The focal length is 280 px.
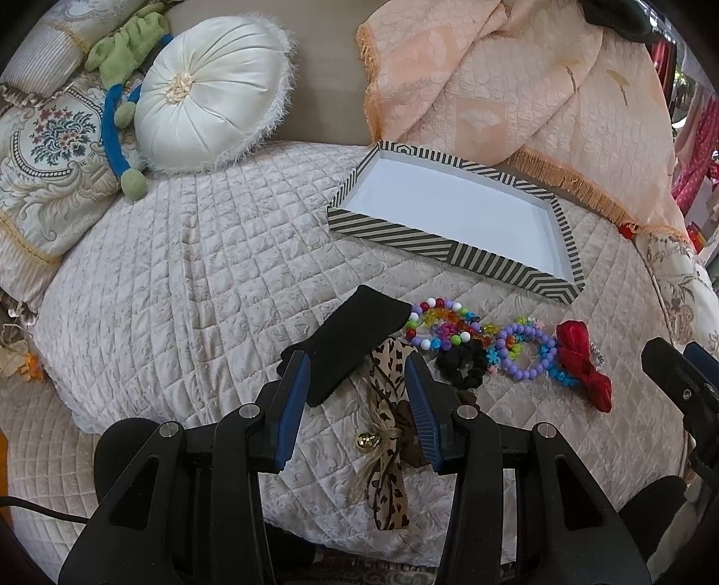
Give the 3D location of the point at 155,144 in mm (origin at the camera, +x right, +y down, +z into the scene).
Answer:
(-401, -301, 385)

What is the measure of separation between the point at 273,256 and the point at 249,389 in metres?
0.156

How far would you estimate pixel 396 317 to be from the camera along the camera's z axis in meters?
0.209

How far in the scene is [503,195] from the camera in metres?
0.405

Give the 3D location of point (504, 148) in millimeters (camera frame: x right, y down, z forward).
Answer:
(272, -267, 403)

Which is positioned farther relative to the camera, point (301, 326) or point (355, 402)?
point (301, 326)

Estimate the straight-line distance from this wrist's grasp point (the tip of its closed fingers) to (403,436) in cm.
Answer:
8.4

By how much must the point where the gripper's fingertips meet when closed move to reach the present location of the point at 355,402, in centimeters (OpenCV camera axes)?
(0.0, 4.9, 7.7)

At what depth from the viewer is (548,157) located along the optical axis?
384 mm

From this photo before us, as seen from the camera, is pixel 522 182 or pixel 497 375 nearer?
pixel 497 375

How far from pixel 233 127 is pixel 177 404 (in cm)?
43.6

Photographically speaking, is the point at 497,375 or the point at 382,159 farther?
the point at 382,159

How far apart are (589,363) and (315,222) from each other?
13.73 inches

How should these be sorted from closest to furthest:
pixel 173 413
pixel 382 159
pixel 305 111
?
pixel 173 413, pixel 382 159, pixel 305 111

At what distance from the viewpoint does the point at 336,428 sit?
0.644ft

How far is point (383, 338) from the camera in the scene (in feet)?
0.659

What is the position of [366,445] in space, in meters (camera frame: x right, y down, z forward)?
(0.008, 0.108, 0.179)

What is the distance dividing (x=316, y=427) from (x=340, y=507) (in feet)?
0.223

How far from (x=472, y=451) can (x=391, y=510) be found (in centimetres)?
11.4

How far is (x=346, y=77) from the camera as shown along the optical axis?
43.0cm

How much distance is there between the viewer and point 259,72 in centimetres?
34.9

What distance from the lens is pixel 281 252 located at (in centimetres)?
31.1

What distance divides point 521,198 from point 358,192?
28.4 centimetres

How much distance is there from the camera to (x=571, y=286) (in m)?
0.251

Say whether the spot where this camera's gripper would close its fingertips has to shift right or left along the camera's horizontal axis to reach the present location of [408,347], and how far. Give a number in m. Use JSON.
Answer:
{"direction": "right", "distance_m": 0.040}

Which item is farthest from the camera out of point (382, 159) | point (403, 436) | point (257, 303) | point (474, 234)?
point (382, 159)

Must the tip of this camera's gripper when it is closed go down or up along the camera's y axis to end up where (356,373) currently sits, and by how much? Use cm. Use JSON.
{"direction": "down", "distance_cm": 2.9}
